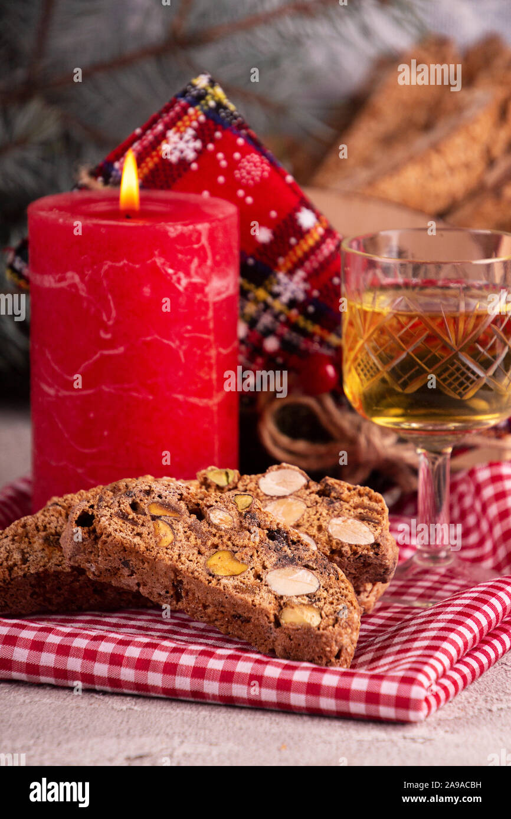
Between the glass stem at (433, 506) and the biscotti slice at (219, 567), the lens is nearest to the biscotti slice.
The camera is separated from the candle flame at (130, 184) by 497 millimeters.
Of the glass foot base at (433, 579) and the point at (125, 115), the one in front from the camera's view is the glass foot base at (433, 579).
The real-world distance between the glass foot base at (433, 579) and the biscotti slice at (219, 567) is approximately 98 millimeters.
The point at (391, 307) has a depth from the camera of 491 millimeters.
